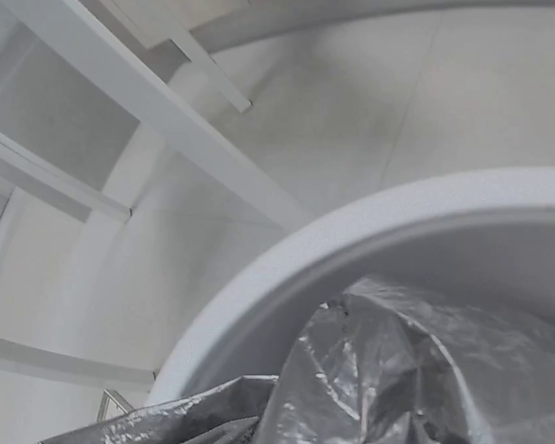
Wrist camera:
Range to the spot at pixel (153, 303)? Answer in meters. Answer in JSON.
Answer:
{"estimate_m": 0.563}
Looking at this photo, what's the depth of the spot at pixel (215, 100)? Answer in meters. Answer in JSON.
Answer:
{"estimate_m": 0.768}
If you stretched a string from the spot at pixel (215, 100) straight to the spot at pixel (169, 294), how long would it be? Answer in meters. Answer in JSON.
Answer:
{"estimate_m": 0.433}
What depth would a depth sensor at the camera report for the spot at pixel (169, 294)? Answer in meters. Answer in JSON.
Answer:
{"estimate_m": 0.546}
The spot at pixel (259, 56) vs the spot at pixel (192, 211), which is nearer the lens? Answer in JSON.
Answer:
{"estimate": "spot at pixel (192, 211)"}
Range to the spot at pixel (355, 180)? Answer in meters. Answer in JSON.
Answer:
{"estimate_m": 0.428}
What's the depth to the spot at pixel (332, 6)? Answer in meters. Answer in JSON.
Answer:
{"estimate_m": 0.648}
